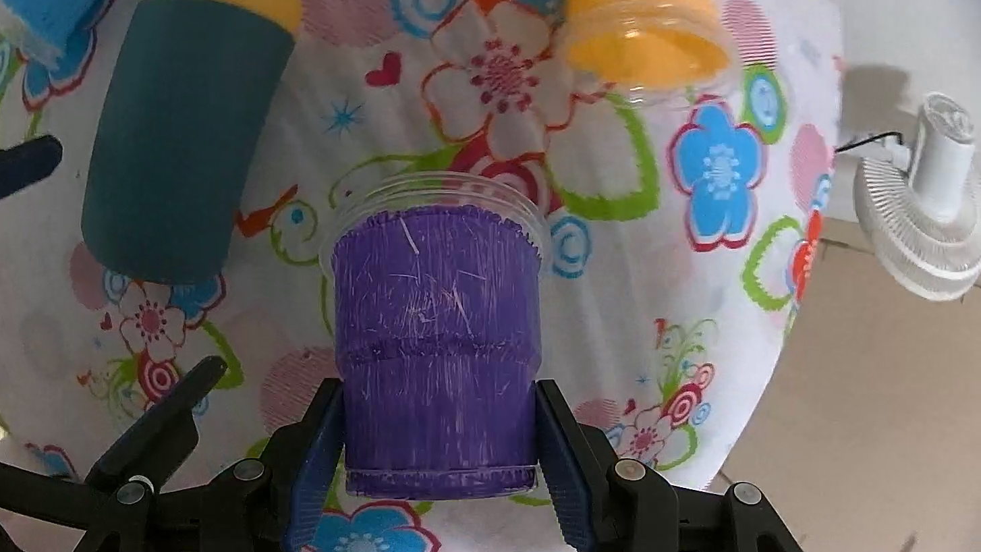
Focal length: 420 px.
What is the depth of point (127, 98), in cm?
9.7
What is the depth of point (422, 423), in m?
0.090
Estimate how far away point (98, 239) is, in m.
0.109
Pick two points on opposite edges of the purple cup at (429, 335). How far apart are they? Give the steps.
Real size ≈ 5.4 cm
Endpoints: (335, 331), (540, 341)
Size in the image = √((540 − 335)² + (341 − 331)²) = 205 px
